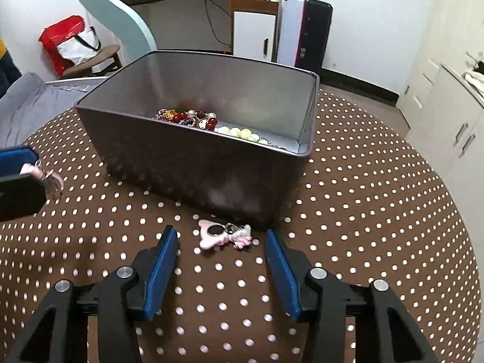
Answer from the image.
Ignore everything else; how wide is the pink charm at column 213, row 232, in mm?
16 mm.
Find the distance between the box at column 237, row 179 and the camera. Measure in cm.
10.7 cm.
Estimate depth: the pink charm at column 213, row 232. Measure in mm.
129 mm.
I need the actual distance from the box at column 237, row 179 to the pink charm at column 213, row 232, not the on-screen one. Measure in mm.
40 mm.
